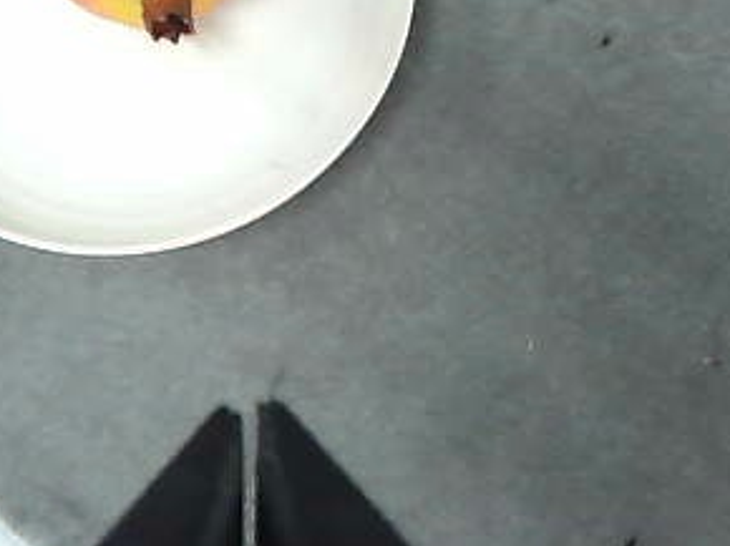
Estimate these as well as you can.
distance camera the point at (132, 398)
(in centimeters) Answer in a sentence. The z-distance from the camera to the point at (132, 398) is 37.1 centimeters.
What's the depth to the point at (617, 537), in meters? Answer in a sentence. Looking through the camera, the point at (617, 537) is about 0.363 meters away.
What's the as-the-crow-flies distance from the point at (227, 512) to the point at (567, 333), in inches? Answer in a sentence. The direct distance between the point at (227, 512) and the point at (567, 333) works out to 11.3 inches.
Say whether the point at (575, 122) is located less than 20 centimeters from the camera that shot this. No.
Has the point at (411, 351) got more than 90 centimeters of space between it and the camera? No.
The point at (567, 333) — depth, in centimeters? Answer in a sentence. Relative to the camera, the point at (567, 333) sits at a depth of 37.7 centimeters.
